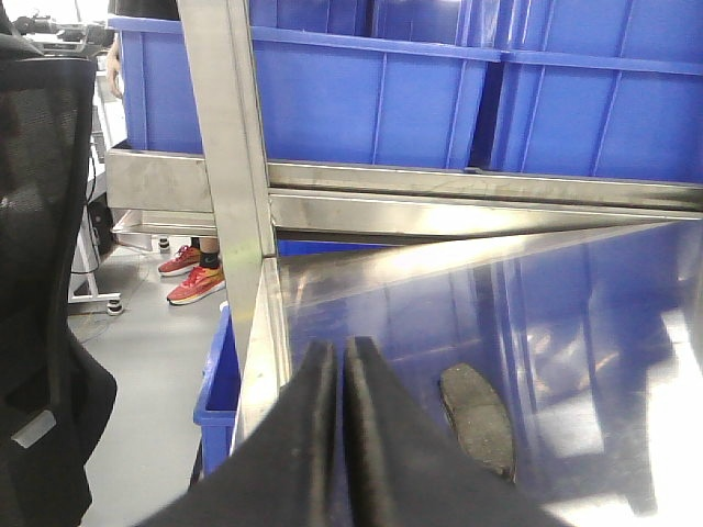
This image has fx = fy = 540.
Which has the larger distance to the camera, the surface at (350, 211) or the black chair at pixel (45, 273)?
The black chair at pixel (45, 273)

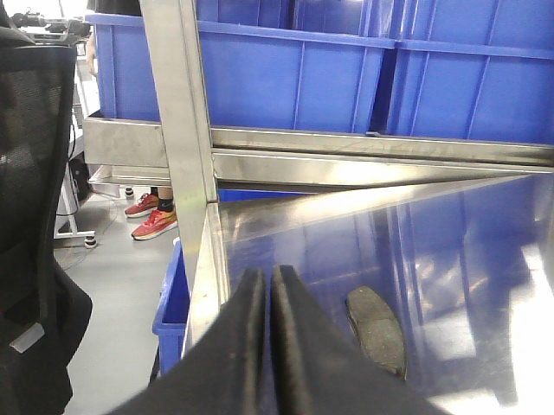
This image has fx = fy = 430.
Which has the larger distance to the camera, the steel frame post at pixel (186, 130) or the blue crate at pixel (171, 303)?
The blue crate

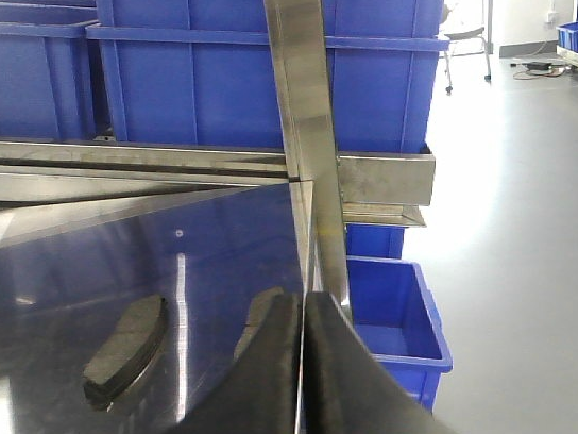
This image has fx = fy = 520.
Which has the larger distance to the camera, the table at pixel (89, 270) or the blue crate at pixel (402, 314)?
The blue crate

